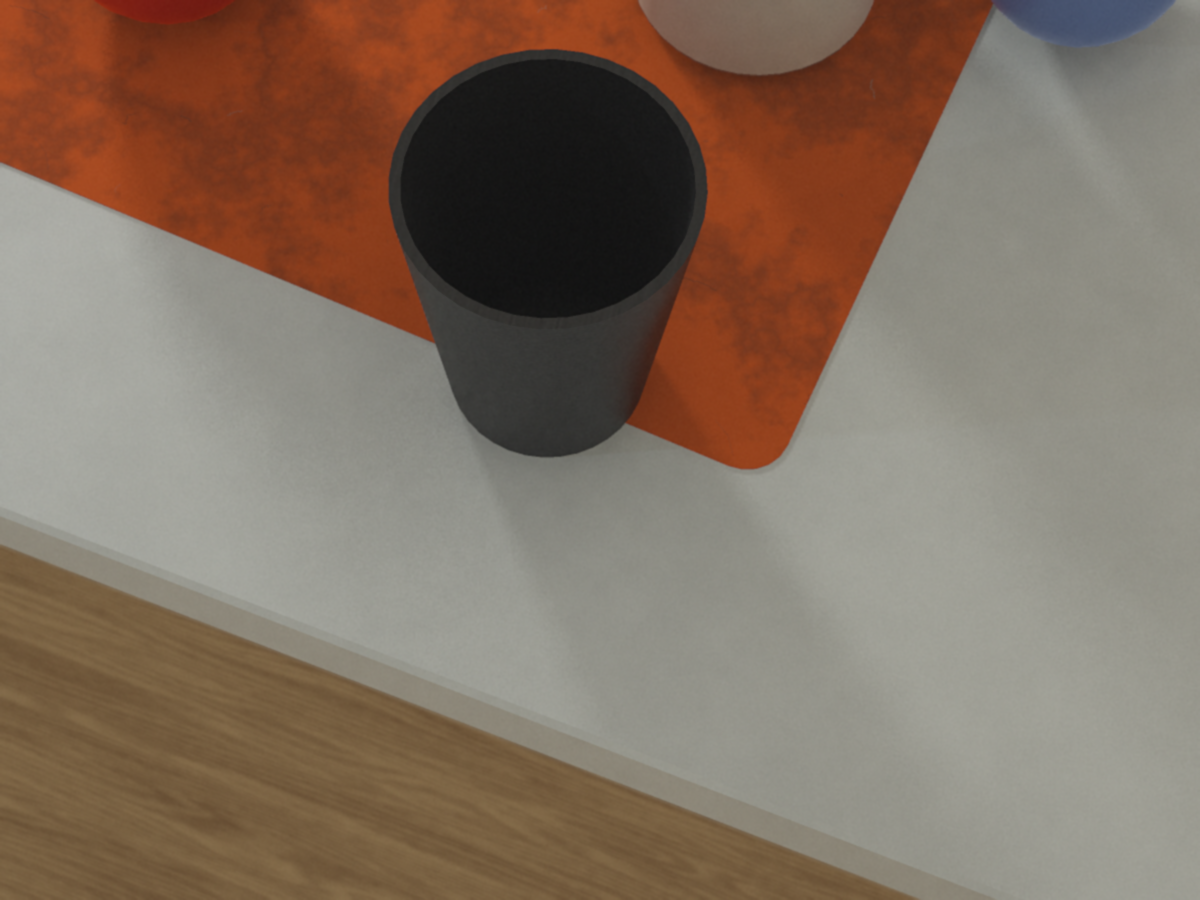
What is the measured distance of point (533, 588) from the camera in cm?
78.1

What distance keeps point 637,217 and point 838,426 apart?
88 mm

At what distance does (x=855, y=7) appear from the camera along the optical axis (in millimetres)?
832

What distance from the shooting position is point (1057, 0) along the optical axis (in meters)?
0.810

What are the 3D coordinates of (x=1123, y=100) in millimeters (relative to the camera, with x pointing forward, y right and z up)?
(848, 156, 104)

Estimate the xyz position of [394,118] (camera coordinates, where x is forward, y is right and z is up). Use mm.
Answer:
(840, -61, 98)

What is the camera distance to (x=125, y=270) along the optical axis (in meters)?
0.819

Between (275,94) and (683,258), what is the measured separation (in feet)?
0.623

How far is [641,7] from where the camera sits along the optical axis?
851 mm

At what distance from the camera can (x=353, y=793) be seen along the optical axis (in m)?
1.725

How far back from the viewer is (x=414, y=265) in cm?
70.2

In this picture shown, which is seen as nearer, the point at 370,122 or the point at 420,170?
the point at 420,170

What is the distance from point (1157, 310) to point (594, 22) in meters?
0.188

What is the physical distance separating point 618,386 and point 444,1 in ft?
0.537

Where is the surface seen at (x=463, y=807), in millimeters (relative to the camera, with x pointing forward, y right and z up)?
(1723, -83, -216)

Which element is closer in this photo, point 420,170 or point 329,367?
point 420,170

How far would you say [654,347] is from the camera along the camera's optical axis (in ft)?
2.474

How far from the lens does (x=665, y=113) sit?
0.722 m

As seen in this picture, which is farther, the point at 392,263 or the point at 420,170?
the point at 392,263

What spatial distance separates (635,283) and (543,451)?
5.3 cm

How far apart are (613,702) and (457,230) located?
13.4 cm
